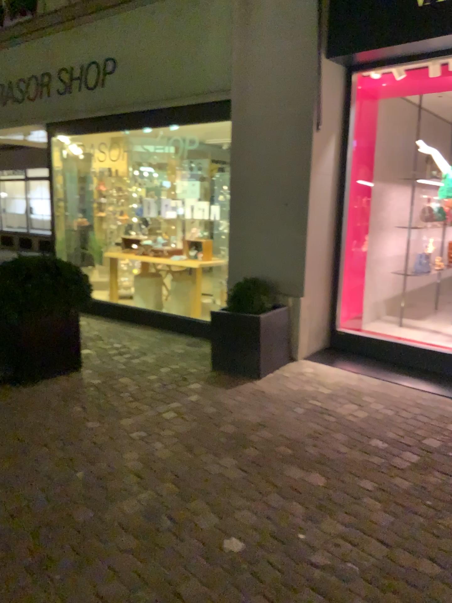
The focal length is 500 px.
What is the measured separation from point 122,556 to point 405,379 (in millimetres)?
2703

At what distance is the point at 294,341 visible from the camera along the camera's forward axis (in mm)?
4480

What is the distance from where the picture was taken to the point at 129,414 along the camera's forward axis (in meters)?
3.34

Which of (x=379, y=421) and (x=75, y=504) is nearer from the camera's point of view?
(x=75, y=504)

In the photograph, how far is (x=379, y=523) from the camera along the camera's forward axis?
7.28 feet

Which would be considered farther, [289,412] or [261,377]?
[261,377]

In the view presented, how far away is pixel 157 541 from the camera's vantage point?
82.4 inches

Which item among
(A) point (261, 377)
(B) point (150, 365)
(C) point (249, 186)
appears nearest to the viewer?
(A) point (261, 377)

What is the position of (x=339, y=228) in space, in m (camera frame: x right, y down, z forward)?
(1.08, -0.63, 4.80)

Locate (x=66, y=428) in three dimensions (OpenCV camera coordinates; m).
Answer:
(-0.99, 0.83, 3.12)

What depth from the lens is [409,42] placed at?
12.2 feet

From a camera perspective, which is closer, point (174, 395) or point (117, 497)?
point (117, 497)

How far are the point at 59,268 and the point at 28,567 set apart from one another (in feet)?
8.00

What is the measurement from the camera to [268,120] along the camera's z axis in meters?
4.39

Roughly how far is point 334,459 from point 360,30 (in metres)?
3.20

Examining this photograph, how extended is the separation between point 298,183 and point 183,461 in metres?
2.59

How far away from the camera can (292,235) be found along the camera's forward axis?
4430mm

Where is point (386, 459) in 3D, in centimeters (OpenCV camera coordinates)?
(88, 90, 276)

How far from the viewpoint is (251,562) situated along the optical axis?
1.98 meters

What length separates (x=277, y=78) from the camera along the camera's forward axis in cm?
429

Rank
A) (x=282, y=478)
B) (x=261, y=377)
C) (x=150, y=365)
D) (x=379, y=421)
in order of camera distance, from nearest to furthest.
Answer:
(x=282, y=478) < (x=379, y=421) < (x=261, y=377) < (x=150, y=365)

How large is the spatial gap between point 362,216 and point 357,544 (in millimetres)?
3446

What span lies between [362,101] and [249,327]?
2405 mm
